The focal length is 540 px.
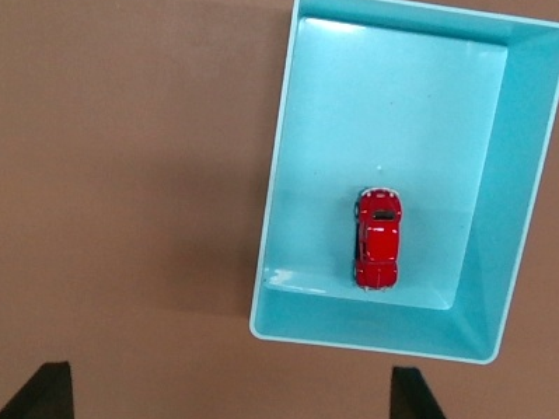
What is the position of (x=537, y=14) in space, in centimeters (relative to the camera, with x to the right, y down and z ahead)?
(26.4, -20.0, 54.6)

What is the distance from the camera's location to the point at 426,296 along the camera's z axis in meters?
0.619

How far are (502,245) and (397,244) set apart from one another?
0.100 m

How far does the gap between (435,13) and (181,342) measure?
1.437 ft

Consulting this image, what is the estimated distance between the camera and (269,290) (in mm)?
606

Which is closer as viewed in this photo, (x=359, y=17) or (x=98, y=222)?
(x=359, y=17)

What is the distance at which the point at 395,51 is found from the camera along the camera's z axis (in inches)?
21.69

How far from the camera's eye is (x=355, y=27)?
0.544 meters

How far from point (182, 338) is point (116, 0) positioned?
14.65 inches

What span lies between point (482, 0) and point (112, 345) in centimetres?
54.7

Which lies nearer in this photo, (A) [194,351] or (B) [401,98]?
(B) [401,98]

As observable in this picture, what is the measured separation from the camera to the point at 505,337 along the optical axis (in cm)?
63.5

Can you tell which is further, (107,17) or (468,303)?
(468,303)

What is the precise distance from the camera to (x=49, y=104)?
1.820 feet

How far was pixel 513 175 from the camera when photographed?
520mm

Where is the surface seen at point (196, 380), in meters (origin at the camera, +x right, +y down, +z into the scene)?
(-0.096, 0.198, 0.638)

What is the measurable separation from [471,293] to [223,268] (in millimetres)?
267

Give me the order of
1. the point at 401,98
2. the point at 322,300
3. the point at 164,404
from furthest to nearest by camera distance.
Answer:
the point at 164,404, the point at 322,300, the point at 401,98

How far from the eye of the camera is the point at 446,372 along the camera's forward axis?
64.4 centimetres

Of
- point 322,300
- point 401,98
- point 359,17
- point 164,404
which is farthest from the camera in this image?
point 164,404

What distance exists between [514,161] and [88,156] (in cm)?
43.1

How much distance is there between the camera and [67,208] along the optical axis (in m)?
0.583

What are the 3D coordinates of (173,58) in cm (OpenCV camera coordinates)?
(-10.9, -15.5, 54.7)
